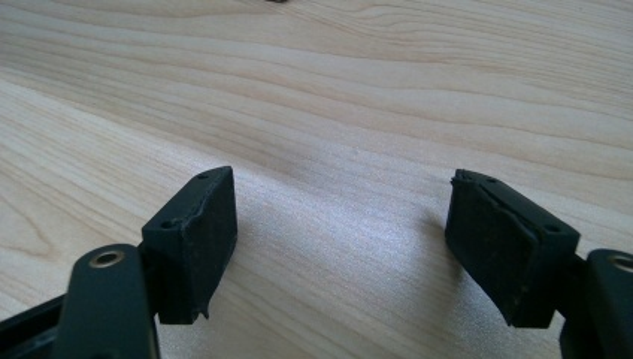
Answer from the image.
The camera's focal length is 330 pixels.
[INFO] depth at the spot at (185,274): 0.063 m
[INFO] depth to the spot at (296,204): 0.111 m
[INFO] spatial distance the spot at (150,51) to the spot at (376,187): 0.118 m
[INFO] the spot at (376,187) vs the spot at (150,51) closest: the spot at (376,187)
